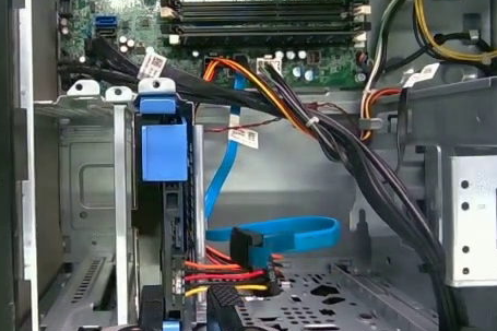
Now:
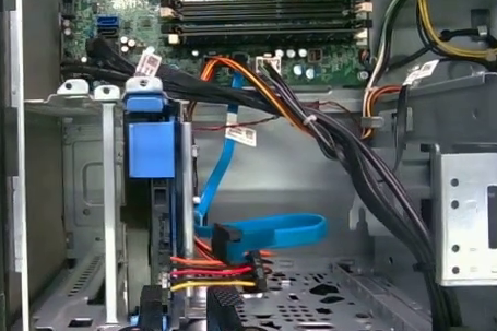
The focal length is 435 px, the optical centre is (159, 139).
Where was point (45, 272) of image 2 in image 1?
[45, 278]
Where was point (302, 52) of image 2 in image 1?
[301, 54]
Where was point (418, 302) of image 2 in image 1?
[420, 302]
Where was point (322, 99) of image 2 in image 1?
[320, 101]
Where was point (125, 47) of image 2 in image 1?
[124, 47]
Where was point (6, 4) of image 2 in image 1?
[15, 2]
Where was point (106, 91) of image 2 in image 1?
[118, 92]
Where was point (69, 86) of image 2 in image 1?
[79, 87]
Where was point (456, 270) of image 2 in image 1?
[465, 271]
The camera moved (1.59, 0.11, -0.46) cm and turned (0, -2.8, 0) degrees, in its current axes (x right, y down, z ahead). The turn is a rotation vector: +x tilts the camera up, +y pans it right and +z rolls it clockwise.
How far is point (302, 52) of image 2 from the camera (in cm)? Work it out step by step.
In image 1: (301, 54)
Lens distortion: small
With the camera's turn undone = (301, 54) rotated by (0, 2.8, 0) degrees = (325, 53)
Shift in x = 325 − 302 = 23 px
Pixels from centre = 325 − 159 = 166 px
Depth = (focal length × move right − pixels from centre × move ahead) ÷ shift = (435 × 1.59 − 166 × (-0.46)) ÷ 23 = (691.65 − (-76.36)) ÷ 23 = 768.01 ÷ 23 = 33.4 cm
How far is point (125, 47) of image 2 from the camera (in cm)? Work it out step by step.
In image 1: (124, 47)
Lens distortion: small
With the camera's turn undone = (124, 47) rotated by (0, 2.8, 0) degrees = (145, 47)
Shift in x = 145 − 125 = 20 px
Pixels from centre = 145 − 159 = -14 px
Depth = (focal length × move right − pixels from centre × move ahead) ÷ shift = (435 × 1.59 − (-14) × (-0.46)) ÷ 20 = (691.65 − 6.44) ÷ 20 = 685.21 ÷ 20 = 34.3 cm
